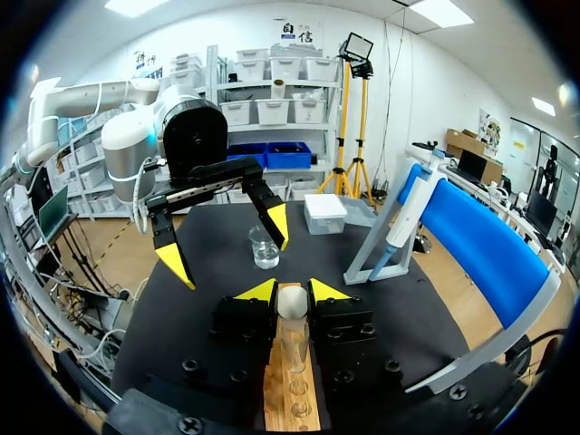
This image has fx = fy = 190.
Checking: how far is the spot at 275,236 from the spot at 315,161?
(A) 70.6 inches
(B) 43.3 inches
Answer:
(A) 70.6 inches
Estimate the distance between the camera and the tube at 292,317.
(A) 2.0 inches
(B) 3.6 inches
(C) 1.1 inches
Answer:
(B) 3.6 inches
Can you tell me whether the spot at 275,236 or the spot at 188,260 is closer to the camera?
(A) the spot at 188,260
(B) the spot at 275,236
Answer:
(B) the spot at 275,236
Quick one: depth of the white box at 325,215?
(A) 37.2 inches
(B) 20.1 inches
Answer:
(B) 20.1 inches
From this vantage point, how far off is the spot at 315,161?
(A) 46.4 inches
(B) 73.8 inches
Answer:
(B) 73.8 inches
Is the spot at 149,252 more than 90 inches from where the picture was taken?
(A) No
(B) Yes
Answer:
(A) No
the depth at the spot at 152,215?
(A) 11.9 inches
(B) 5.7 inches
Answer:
(B) 5.7 inches
